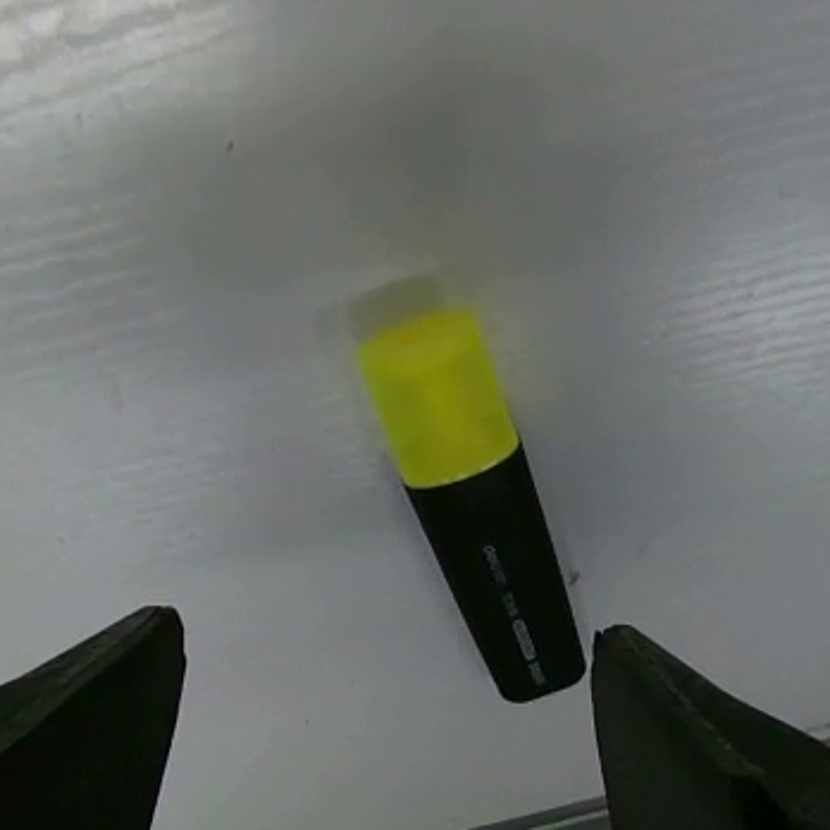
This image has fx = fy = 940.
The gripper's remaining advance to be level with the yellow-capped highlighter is 2 in.
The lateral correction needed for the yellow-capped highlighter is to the right.
